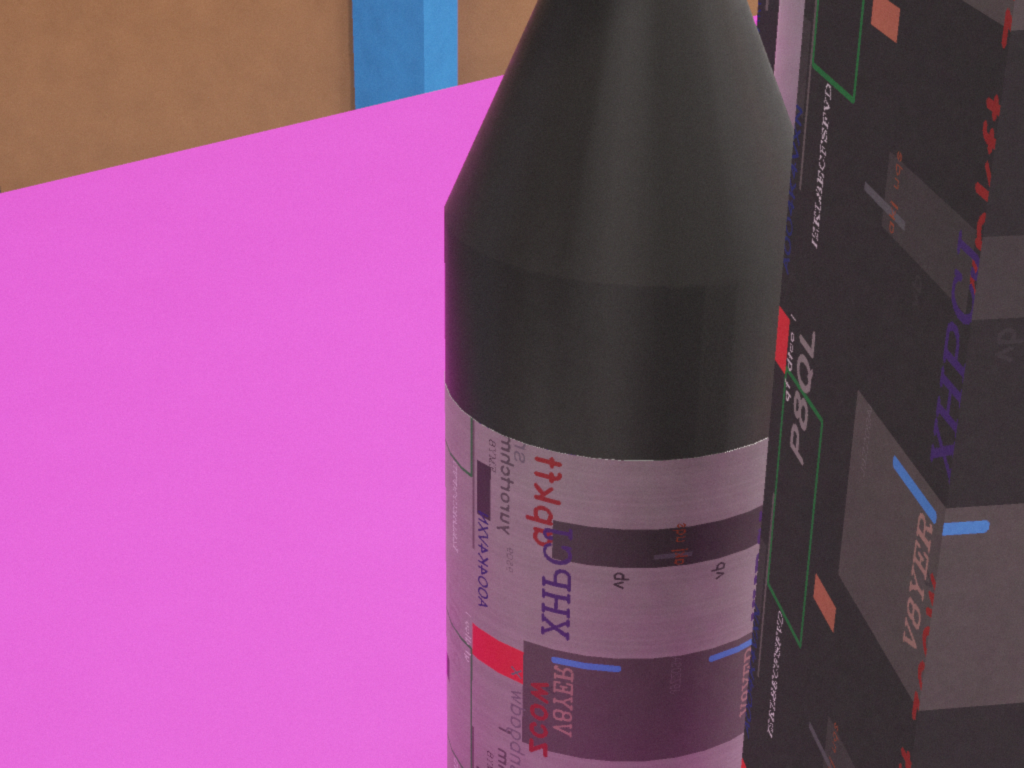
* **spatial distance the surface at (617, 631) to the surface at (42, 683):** 23.8 cm
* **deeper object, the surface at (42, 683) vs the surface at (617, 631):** the surface at (42, 683)
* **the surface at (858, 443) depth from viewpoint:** 19.0 cm
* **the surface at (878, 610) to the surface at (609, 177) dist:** 14.3 cm
